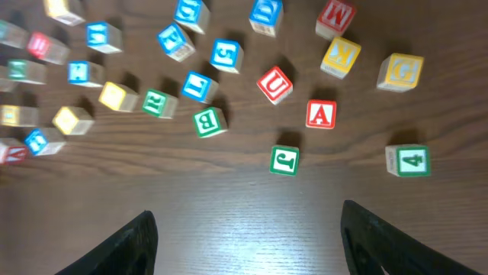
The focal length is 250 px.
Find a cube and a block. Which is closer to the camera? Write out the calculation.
Cube: pixel (285, 155), depth ≈ 27.8 cm
Block: pixel (400, 69), depth ≈ 25.1 cm
Depths: 25.1 < 27.8
Answer: block
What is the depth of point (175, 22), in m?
0.337
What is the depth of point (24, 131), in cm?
39.8
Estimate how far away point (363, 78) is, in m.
0.287
